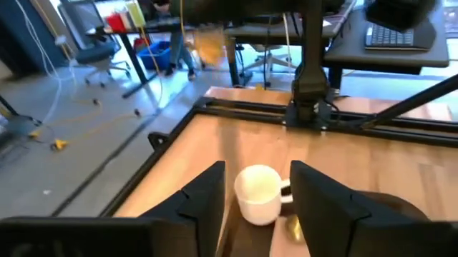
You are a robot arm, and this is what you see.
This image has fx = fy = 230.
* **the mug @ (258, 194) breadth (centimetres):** 8
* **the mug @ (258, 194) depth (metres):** 0.45
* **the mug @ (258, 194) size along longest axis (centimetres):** 12
